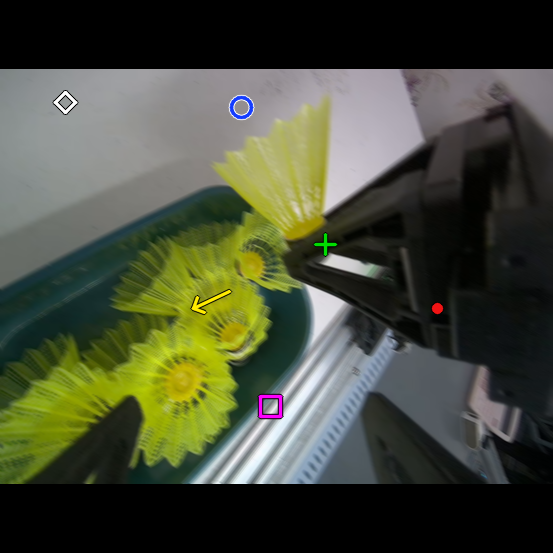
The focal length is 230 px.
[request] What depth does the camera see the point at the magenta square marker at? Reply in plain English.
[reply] The point at the magenta square marker has a depth from the camera of 0.278 metres.
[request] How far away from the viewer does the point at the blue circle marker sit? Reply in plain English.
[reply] From the viewpoint of this photo, the point at the blue circle marker is 0.252 metres away.
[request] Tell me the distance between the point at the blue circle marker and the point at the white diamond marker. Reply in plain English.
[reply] Between the point at the blue circle marker and the point at the white diamond marker, the distance is 0.160 metres.
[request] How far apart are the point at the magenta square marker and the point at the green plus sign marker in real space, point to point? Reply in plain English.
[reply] The direct distance between the point at the magenta square marker and the point at the green plus sign marker works out to 0.223 metres.
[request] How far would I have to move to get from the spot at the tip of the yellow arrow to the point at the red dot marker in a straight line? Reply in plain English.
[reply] The point at the red dot marker lies at a distance from the spot at the tip of the yellow arrow of about 0.154 metres.
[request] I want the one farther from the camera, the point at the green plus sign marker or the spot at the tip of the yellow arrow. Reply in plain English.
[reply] Between the spot at the tip of the yellow arrow and the point at the green plus sign marker, the one that lies farther from the camera is the spot at the tip of the yellow arrow.
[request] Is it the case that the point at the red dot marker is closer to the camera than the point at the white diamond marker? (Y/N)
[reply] Y.
